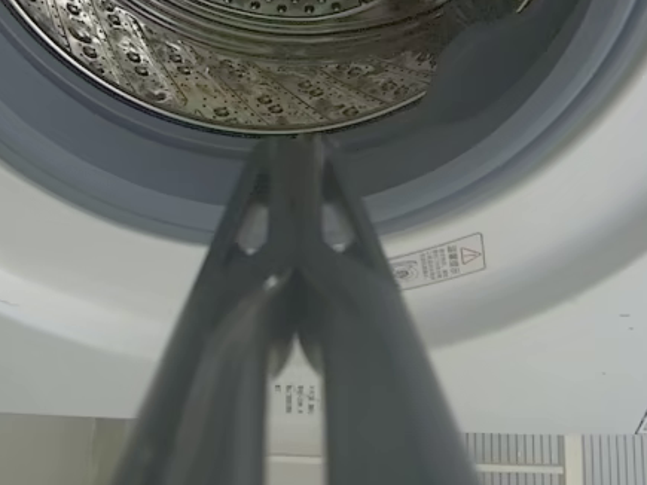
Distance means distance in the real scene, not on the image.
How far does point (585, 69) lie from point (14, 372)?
35.7cm

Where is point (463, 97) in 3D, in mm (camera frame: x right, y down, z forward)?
(71, -74, 372)

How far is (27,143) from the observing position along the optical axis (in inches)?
13.86

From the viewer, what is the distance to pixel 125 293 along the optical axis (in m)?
0.421

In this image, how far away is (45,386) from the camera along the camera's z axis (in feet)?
1.475

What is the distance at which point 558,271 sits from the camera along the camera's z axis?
38.9cm

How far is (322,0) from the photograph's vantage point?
731mm

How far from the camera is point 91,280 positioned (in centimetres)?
41.6

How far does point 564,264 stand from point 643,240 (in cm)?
4.1

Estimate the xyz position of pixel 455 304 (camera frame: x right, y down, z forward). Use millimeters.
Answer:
(71, 33, 412)

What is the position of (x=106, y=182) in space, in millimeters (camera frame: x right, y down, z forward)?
(-111, -30, 369)

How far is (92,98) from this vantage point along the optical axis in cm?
39.7

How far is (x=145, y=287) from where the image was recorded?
41.8cm

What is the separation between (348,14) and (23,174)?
463 mm

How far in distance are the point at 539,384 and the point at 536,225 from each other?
0.105m

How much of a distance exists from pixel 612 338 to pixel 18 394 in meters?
0.344

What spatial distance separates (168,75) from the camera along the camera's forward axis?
65.8cm
